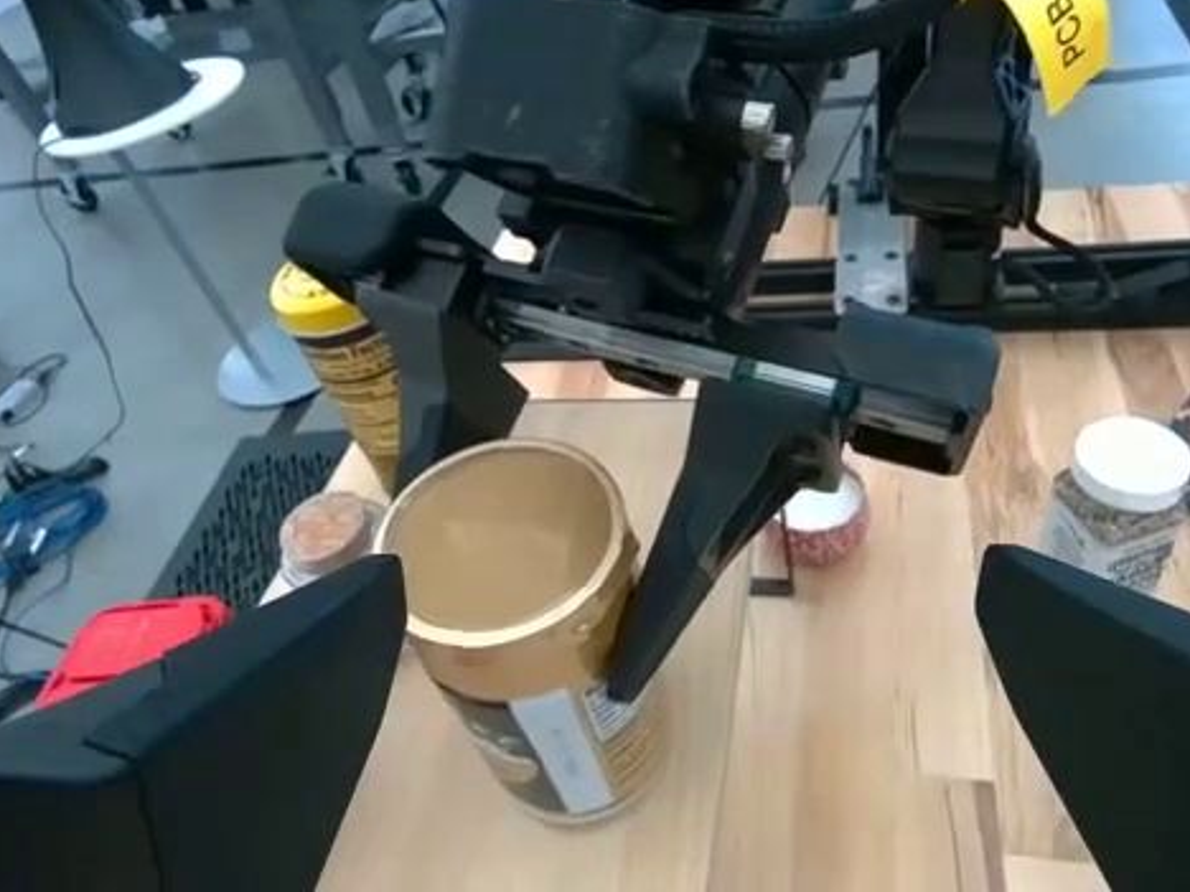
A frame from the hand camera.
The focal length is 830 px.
- how far away is the white-lidded jar near (1114,522) from the lid near (1130,456)
(Unit: cm)
= 2.9
- Determine whether the tan-lidded jar near (509,537) is narrower than 2 cm. Reply YES or NO.
= NO
- How far off is the lid near (1130,456) from whoever took this picture in cm?
= 35.3
